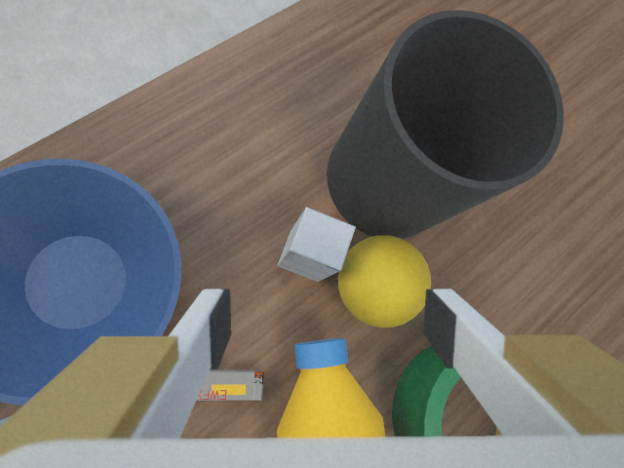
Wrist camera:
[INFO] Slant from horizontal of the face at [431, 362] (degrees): 90
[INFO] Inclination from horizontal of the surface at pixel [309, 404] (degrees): 47
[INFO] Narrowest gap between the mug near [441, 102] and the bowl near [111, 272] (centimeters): 10.5
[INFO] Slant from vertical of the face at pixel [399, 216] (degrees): 0
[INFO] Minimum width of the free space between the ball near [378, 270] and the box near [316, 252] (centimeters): 0.6
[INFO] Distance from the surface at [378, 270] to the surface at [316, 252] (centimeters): 3.9
